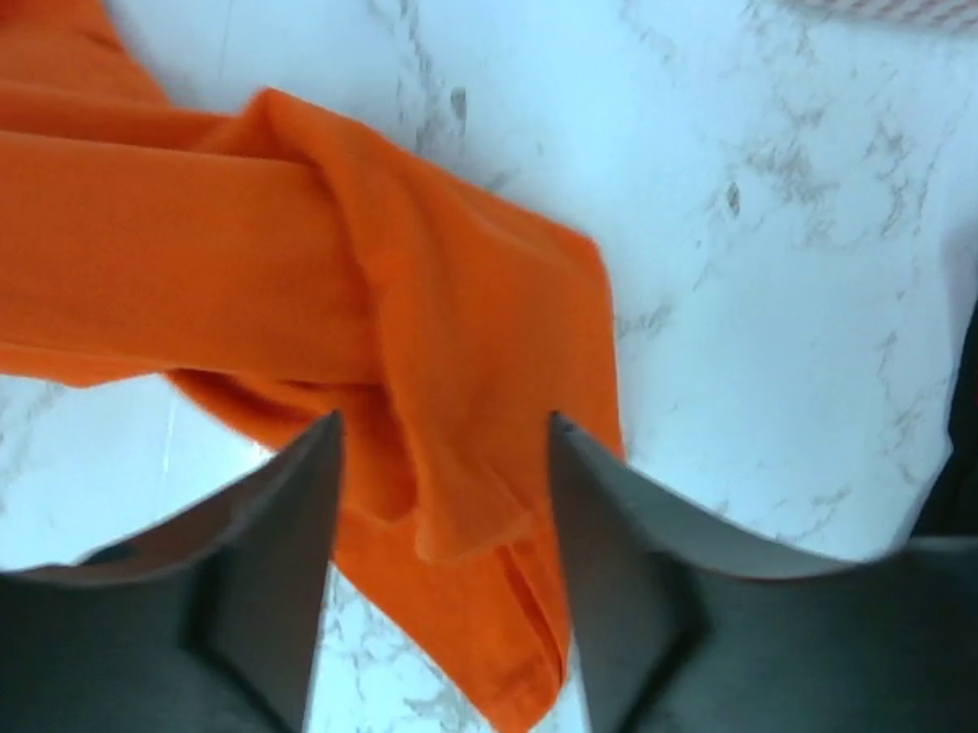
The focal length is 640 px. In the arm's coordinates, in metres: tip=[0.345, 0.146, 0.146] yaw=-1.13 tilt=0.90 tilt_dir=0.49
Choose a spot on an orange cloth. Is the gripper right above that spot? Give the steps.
Orange cloth: pixel (271, 258)
Going straight down, the gripper lands at: (462, 404)
Offset right in the image ≈ -0.071 m
Offset up in the image ≈ 0.055 m
Image right, in the arm's axes = (cos(yaw), sin(yaw)) = (cos(-1.13), sin(-1.13)) = (0.427, -0.904)
Image up, in the arm's axes = (-sin(yaw), cos(yaw)) = (0.904, 0.427)
Move = offset right × image right + offset up × image up = -0.071 × (0.427, -0.904) + 0.055 × (0.904, 0.427) = (0.019, 0.088) m
Target = tip + move = (0.345, 0.146) + (0.019, 0.088) = (0.364, 0.234) m
Length of the move = √(0.019² + 0.088²) = 0.090 m
Lined up (within 0.02 m)? 0.090 ≥ 0.02, so no
